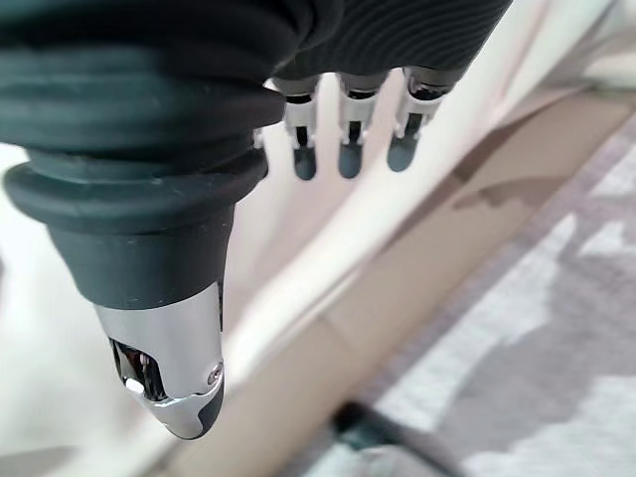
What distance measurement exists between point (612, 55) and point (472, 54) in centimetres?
38.1

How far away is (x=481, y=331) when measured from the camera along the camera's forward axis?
0.488 metres

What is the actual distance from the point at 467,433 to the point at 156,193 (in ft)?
1.755

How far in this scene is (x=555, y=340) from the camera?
451 millimetres

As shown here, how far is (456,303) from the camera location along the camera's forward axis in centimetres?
51.1

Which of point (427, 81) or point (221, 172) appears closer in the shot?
point (221, 172)

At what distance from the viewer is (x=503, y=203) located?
337 millimetres

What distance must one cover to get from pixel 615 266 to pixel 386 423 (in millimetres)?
418

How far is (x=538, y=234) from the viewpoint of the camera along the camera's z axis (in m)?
0.522

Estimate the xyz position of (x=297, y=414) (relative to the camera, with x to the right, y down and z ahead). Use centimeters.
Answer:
(-0.5, 15.3, 29.6)

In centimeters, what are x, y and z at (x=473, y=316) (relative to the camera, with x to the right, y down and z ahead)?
(27.3, 10.2, 50.2)

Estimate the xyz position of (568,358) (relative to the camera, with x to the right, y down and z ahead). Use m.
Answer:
(0.373, 0.148, 0.438)

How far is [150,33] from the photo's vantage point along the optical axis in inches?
1.45

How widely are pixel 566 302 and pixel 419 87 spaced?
51.6cm

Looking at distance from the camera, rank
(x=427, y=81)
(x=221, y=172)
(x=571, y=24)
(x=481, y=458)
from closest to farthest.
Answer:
1. (x=221, y=172)
2. (x=427, y=81)
3. (x=571, y=24)
4. (x=481, y=458)

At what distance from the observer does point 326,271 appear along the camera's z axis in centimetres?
27.7

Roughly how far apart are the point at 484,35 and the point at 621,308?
1.837 feet

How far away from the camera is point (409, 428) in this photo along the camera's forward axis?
0.459 m

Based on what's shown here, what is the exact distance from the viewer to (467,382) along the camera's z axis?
0.463m

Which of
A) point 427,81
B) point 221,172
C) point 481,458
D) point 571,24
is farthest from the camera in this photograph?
point 481,458

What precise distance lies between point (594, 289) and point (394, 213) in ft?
1.340

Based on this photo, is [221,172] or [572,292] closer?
[221,172]

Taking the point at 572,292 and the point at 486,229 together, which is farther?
the point at 572,292
